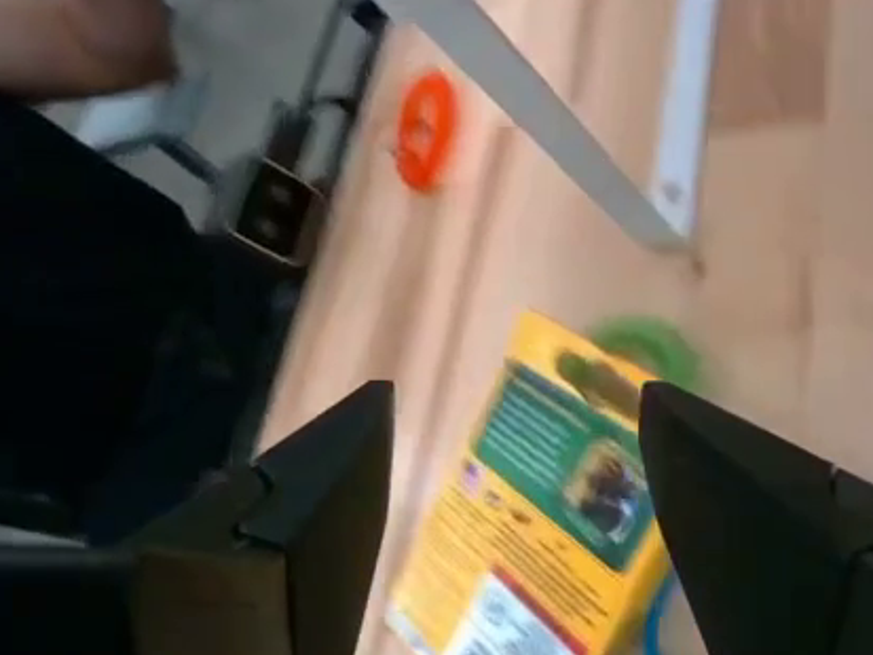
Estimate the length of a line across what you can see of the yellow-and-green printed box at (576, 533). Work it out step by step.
Physical size ≈ 6.9 cm
Opposite edges: (451, 473), (666, 576)
Size in the image = sqrt((666 - 451)^2 + (576 - 473)^2) = 238 px
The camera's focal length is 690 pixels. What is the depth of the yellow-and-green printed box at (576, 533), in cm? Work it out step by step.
Depth = focal length * physical size / size in the image = 690 * 6.9 / 238 = 20.0 cm
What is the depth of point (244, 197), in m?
0.32
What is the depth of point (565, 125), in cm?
16.8
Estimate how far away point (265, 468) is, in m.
0.07
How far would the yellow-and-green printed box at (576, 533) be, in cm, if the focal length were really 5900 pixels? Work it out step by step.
Depth = focal length * physical size / size in the image = 5900 * 6.9 / 238 = 171.1 cm
